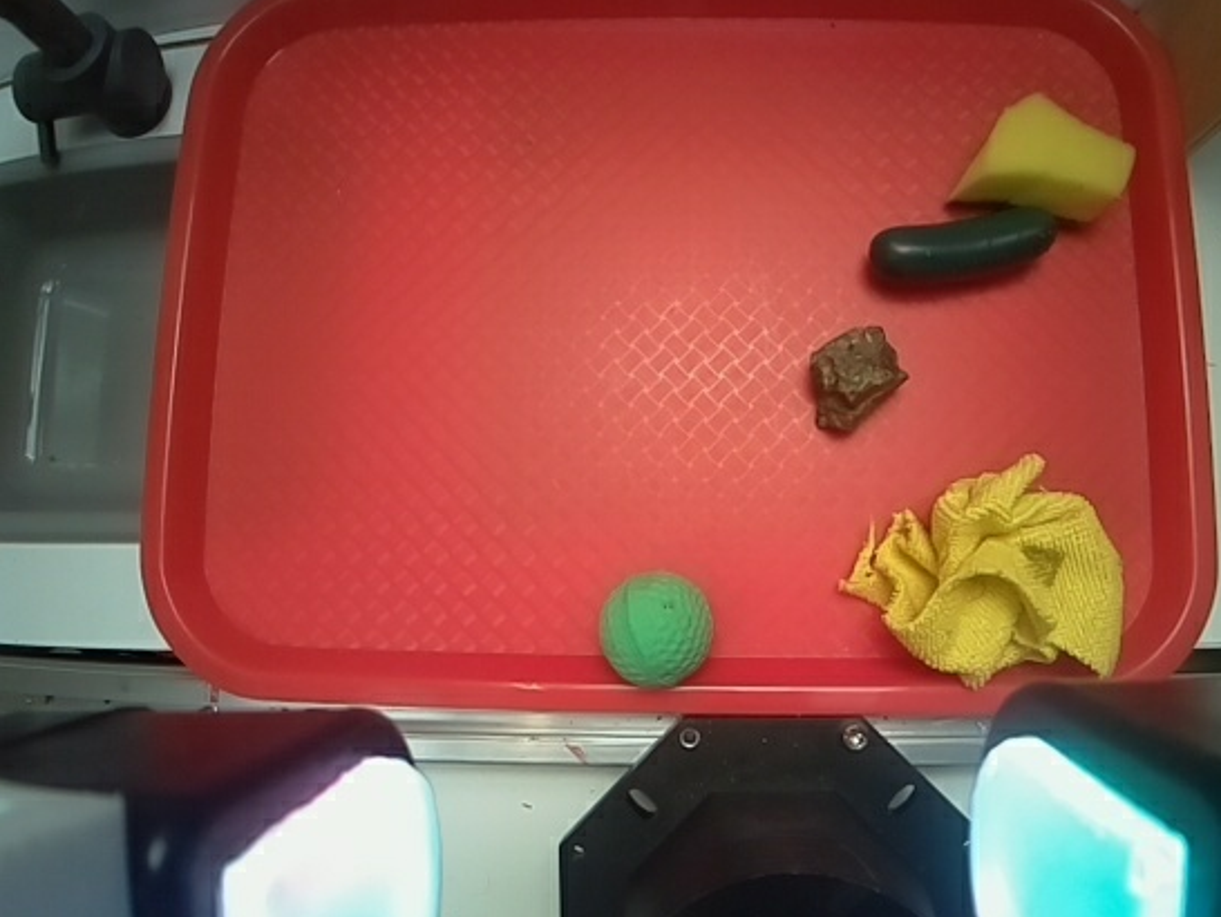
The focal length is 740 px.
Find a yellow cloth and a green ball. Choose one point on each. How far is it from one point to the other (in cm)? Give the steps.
Yellow cloth: at (996, 575), depth ≈ 25.4 cm
Green ball: at (658, 627), depth ≈ 25.3 cm
Difference in the image plane ≈ 11.9 cm
Depth difference = 25.4 - 25.3 = 0.1 cm
Distance = √(difference in the image plane² + depth difference²) = √(11.9² + 0.1²) = 11.9 cm
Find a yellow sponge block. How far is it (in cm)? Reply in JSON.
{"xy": [1043, 157], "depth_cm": 26.6}
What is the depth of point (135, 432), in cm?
30.6
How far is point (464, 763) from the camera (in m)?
0.289
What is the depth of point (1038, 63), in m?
0.304
